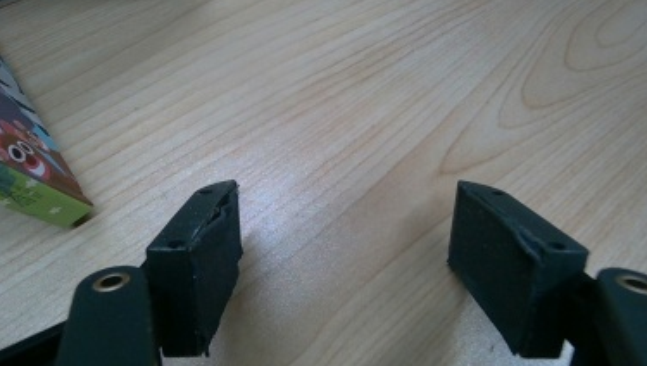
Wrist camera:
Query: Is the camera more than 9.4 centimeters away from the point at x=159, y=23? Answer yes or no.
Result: Yes.
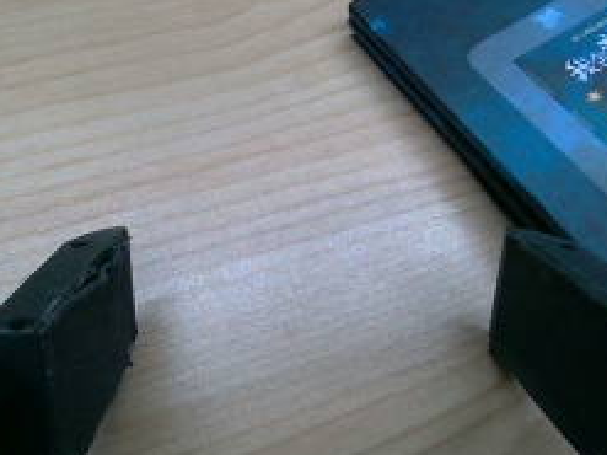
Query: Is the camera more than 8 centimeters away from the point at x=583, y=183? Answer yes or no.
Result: Yes.
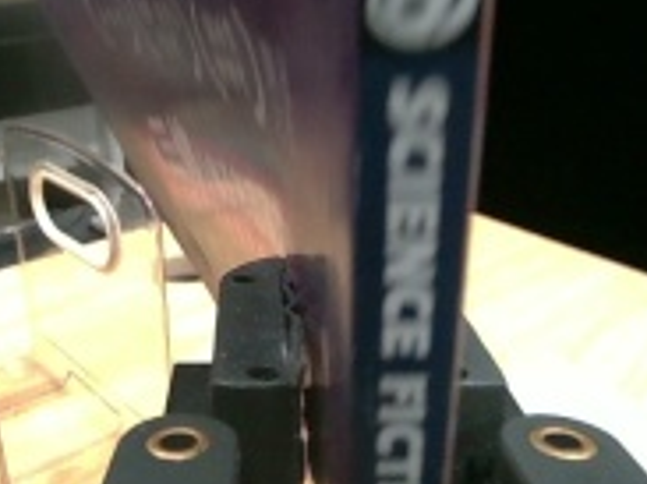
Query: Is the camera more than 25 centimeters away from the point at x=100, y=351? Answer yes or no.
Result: Yes.
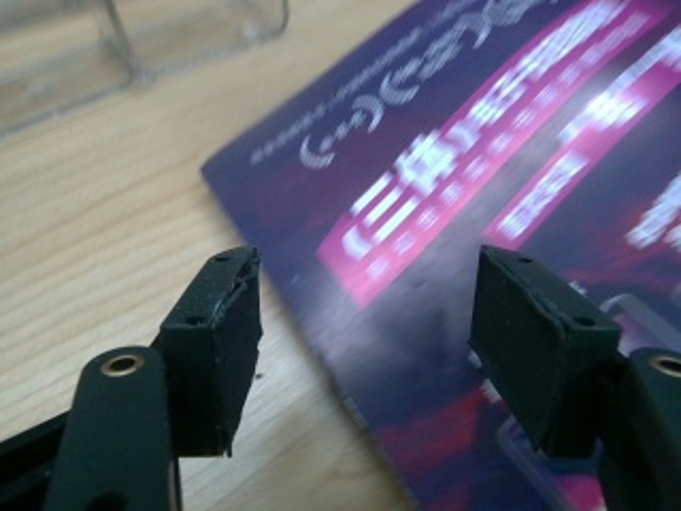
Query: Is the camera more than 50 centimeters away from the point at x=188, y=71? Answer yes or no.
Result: No.
